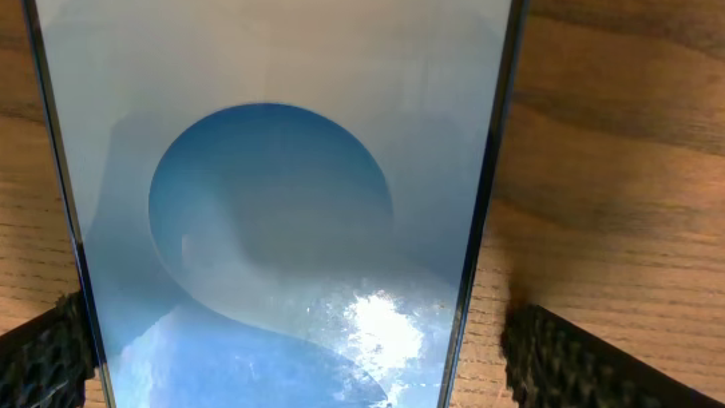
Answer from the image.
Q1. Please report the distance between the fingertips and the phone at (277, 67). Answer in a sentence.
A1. I'd put it at 0.058 m.

